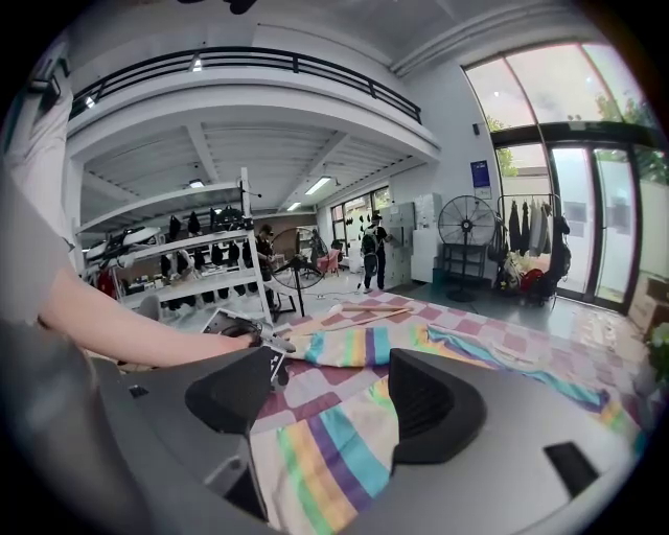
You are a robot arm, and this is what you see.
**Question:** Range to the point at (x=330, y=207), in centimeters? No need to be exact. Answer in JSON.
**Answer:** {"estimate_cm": 545}

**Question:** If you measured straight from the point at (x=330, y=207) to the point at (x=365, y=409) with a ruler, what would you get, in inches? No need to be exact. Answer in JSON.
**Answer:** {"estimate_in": 230}

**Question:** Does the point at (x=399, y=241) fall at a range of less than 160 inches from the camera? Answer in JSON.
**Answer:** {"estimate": true}

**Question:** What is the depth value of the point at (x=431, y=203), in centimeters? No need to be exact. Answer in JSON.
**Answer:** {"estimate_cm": 245}

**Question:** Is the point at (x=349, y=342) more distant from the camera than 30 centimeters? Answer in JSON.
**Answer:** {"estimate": true}

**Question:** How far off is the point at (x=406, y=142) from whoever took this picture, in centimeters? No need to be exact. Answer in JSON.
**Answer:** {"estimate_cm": 185}

